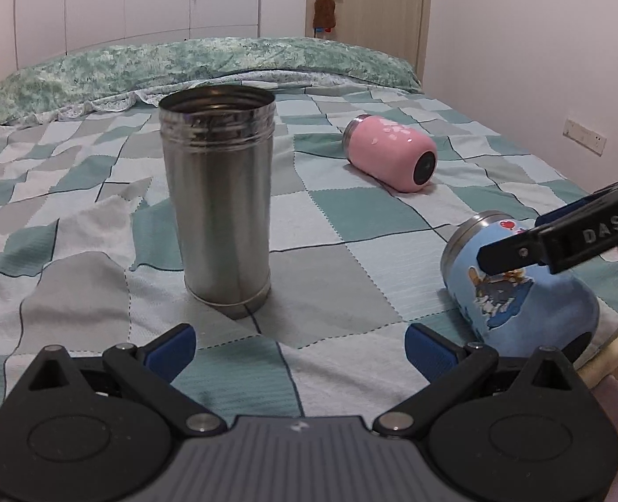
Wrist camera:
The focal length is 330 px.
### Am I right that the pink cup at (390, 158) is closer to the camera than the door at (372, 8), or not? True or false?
true

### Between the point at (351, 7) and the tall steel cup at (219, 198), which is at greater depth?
the point at (351, 7)

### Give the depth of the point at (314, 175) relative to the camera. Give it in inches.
~16.6 in

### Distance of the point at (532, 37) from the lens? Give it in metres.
~1.179 m

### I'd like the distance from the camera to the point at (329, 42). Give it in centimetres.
~102.5 cm

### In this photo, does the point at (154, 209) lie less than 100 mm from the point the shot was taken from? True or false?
false

